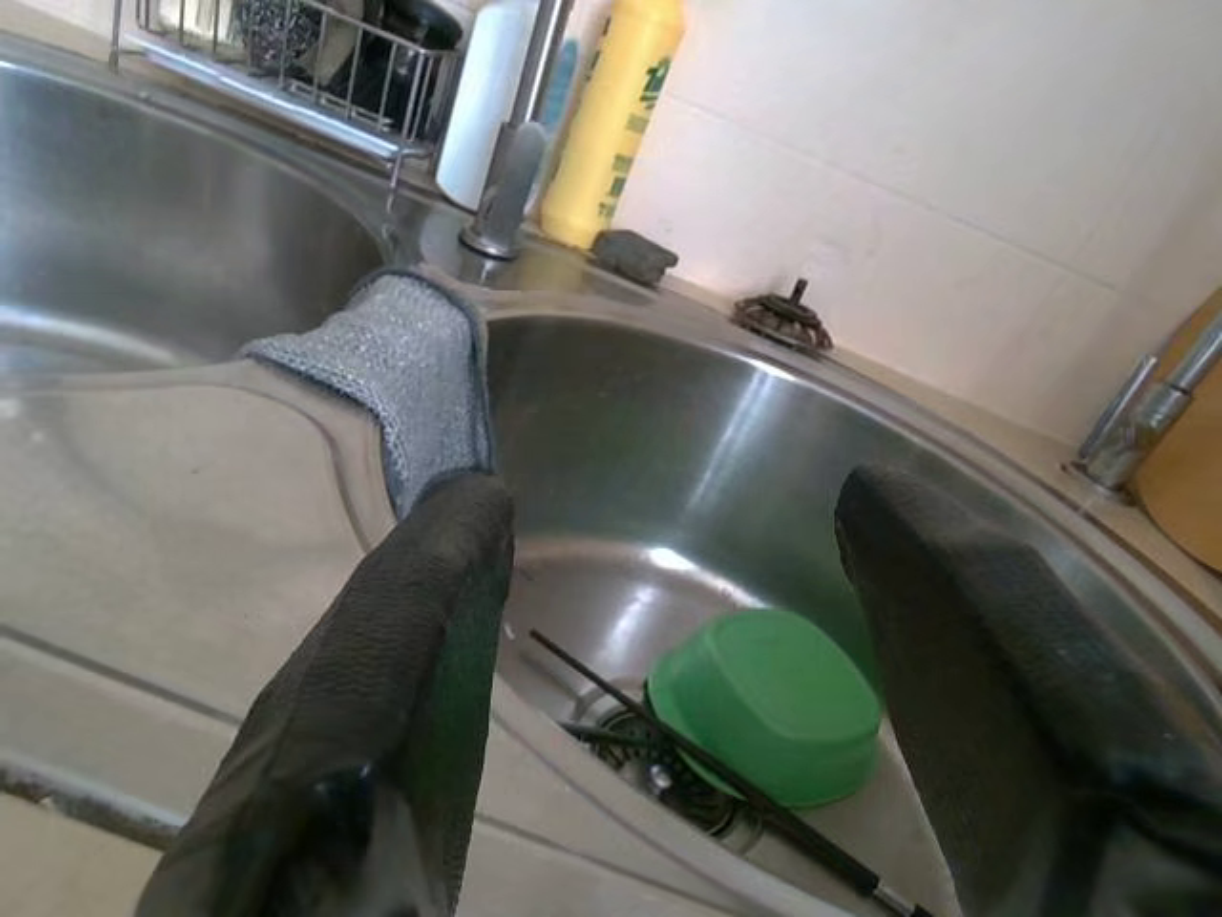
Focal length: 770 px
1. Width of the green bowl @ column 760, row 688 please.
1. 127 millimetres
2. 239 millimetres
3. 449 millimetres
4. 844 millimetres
1
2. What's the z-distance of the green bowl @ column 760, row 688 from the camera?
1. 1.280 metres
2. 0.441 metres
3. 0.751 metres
2
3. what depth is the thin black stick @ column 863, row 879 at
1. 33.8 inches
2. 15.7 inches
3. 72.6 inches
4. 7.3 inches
2
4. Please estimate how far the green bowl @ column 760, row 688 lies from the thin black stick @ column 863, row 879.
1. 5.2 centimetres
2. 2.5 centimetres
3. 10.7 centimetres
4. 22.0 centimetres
3
